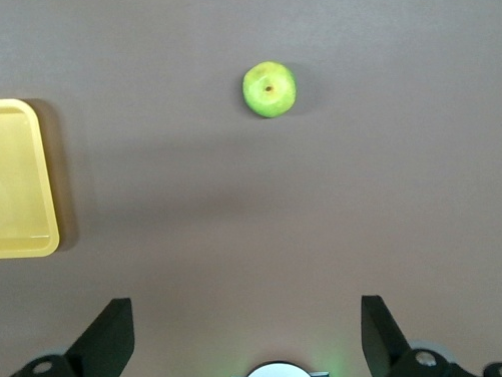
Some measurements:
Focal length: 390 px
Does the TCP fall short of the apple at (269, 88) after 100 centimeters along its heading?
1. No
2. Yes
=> 1.
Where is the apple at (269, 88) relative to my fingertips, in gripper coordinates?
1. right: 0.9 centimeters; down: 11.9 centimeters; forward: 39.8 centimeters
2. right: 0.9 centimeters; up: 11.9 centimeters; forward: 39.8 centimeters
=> 2.
